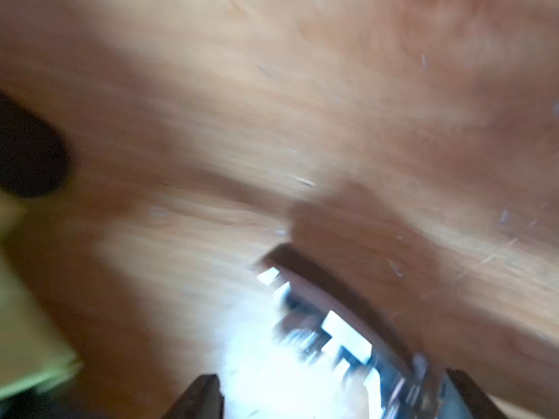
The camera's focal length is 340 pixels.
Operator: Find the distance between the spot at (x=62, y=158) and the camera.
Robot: Around 17.8 centimetres
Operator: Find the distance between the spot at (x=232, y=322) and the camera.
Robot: Around 16.5 centimetres
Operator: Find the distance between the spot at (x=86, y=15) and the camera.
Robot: Around 16.9 centimetres
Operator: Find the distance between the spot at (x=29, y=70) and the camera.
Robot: Around 18.2 centimetres
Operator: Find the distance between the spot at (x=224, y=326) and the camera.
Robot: Around 16.6 centimetres
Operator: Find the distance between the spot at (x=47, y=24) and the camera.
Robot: Around 17.5 centimetres
